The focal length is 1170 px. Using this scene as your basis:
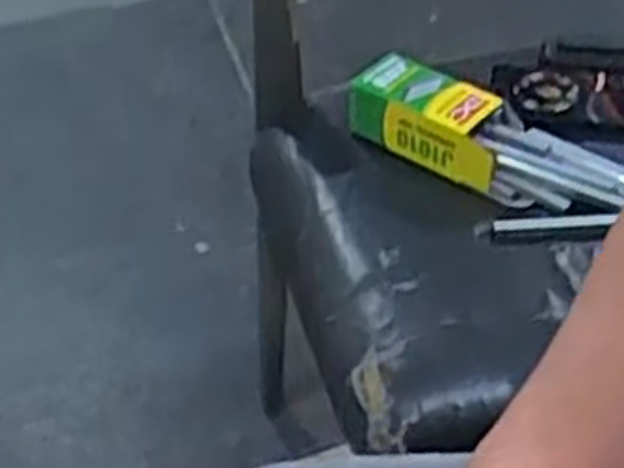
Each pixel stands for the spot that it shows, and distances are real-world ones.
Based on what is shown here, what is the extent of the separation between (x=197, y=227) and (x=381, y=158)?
0.650 m

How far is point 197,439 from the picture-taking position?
1371 millimetres

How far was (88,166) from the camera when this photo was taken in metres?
1.807

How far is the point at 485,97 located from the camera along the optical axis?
971 millimetres

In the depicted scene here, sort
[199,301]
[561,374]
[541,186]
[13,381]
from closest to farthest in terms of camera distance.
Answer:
[561,374] < [541,186] < [13,381] < [199,301]

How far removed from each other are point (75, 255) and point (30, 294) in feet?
0.280

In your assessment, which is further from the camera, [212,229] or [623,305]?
[212,229]

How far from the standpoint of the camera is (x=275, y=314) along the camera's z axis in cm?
121.1

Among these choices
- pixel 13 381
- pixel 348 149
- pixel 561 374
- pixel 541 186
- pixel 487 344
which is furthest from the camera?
pixel 13 381

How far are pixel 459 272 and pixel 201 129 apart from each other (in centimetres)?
107.0

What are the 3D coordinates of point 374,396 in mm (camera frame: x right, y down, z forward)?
(43, 113, 814)

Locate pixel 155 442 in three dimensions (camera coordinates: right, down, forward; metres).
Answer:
(-0.183, 0.244, 1.378)

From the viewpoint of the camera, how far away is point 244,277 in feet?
5.346

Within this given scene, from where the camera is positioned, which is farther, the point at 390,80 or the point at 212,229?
the point at 212,229

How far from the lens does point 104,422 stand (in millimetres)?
1410

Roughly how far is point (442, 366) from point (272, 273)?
1.172 ft

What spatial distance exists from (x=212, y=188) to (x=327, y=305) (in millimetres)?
933

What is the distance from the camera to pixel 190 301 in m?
1.600

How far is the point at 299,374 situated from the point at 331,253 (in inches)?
19.35

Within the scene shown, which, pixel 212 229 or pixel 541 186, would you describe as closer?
pixel 541 186

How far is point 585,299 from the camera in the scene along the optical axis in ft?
1.416

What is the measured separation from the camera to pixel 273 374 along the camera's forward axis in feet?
3.994

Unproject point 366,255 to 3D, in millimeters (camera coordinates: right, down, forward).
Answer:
(42, 16, 902)
